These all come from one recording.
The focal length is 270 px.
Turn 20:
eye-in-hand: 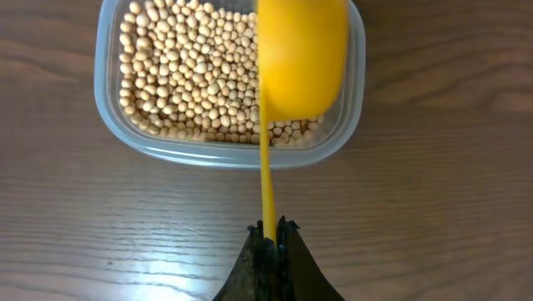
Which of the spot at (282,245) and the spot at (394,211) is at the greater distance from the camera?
The spot at (394,211)
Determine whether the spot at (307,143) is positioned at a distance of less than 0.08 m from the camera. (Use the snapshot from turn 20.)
Nope
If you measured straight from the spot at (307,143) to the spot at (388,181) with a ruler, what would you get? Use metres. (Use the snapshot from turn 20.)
0.102 m
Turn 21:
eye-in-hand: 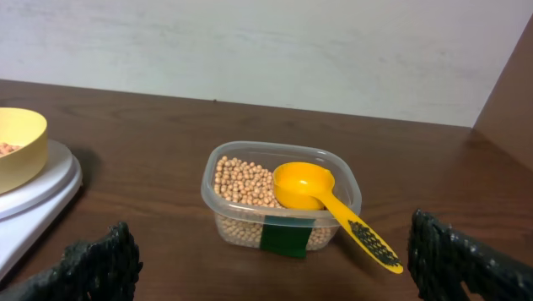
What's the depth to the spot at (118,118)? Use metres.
0.489 m
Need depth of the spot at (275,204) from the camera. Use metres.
0.286 m
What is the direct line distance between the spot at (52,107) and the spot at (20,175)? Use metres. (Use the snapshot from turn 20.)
0.061 m
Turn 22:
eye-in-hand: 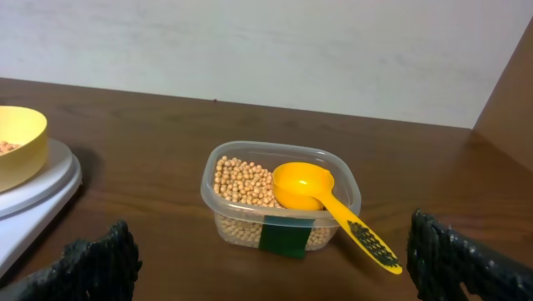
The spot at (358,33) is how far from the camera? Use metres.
0.547 m
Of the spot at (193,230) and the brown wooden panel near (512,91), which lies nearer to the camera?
The spot at (193,230)
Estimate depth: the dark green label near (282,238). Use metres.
0.269 m
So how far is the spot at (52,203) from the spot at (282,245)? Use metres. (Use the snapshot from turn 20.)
0.233 m
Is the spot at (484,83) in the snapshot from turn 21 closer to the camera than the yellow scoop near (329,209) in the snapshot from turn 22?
Nope
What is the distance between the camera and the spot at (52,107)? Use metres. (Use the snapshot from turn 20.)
0.222 m
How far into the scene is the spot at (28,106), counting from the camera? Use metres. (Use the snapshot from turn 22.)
0.483 m
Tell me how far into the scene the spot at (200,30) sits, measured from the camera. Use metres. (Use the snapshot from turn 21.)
0.530 m
